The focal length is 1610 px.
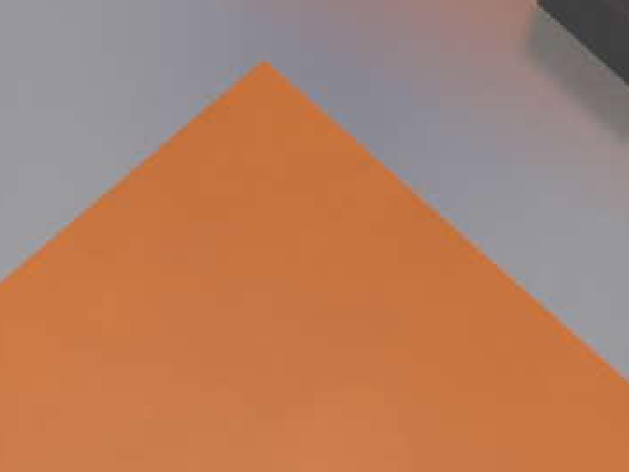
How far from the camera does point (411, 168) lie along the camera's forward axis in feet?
1.80

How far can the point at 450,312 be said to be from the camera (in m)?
0.53

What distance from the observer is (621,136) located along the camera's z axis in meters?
0.56

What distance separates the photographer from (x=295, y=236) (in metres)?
0.54

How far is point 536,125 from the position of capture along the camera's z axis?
0.56 meters

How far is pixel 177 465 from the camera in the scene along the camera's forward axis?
0.50 m
